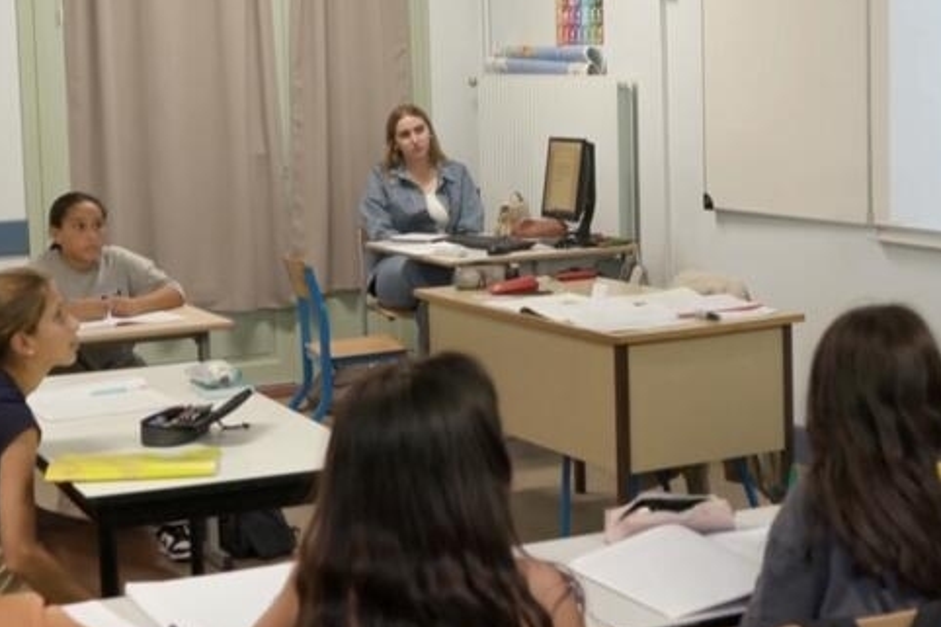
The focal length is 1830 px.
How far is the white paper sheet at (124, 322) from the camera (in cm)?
571.1
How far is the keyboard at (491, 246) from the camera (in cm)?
715.2
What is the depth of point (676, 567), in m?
2.848
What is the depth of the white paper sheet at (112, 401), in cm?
441.8
